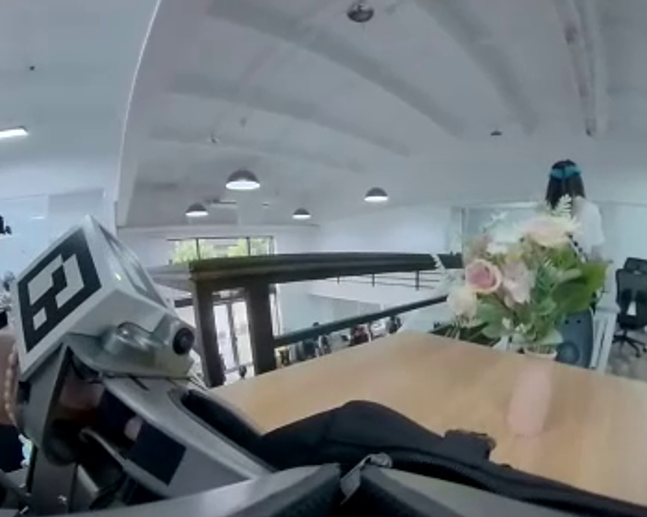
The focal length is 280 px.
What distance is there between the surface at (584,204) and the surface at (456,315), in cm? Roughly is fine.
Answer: 173
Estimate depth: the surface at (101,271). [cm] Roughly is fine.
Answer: 11
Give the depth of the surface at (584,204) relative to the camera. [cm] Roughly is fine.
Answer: 130
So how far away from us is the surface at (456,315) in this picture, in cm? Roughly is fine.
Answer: 31
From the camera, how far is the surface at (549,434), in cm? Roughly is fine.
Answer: 28
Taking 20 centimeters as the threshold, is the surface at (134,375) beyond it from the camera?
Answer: No.
